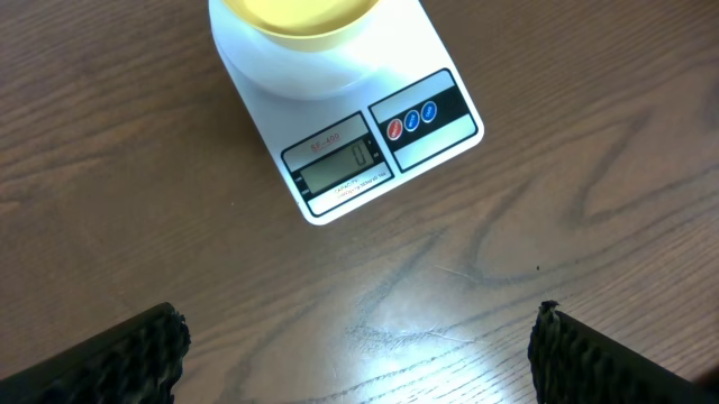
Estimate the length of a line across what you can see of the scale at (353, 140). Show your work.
Physical size ≈ 14.9 cm
Opposite edges: (254, 119), (432, 27)
Size in pixels = sqrt((432 - 254)^2 + (119 - 27)^2) = 200 px
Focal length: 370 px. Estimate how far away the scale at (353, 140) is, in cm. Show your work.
Distance = focal length * physical size / size in pixels = 370 * 14.9 / 200 = 27.6 cm
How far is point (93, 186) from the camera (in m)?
0.29
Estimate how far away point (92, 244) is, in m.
0.28
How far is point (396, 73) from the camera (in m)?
0.27
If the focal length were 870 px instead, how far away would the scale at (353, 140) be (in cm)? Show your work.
Distance = focal length * physical size / size in pixels = 870 * 14.9 / 200 = 64.8 cm
